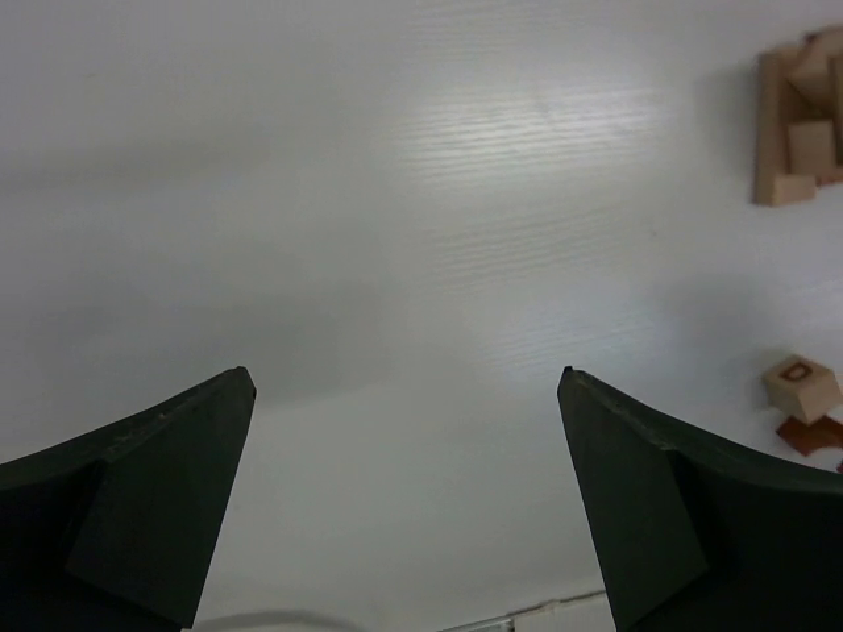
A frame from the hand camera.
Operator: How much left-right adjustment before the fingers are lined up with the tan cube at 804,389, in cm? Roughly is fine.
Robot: 26 to the right
